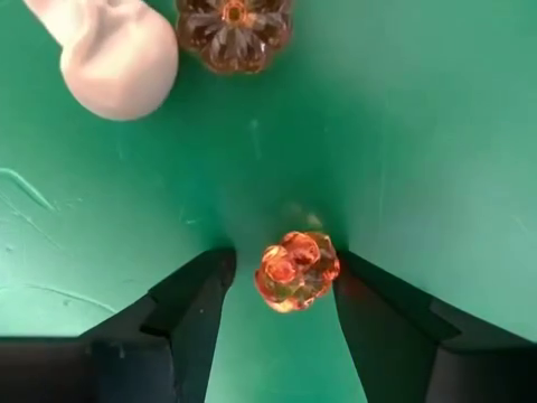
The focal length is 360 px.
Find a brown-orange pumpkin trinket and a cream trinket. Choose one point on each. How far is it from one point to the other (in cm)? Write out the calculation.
Brown-orange pumpkin trinket: at (233, 27), depth ≈ 7.1 cm
Cream trinket: at (113, 56), depth ≈ 6.6 cm
Gap across the image ≈ 2.3 cm
Depth gap = 7.1 - 6.6 = 0.5 cm
Straight-line distance = sqrt(gap across the image^2 + depth gap^2) = sqrt(2.3^2 + 0.5^2) = 2.4 cm
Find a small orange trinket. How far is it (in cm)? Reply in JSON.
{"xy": [297, 270], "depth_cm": 9.3}
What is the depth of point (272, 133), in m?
0.085
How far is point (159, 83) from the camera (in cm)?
7.1
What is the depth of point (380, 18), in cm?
7.4
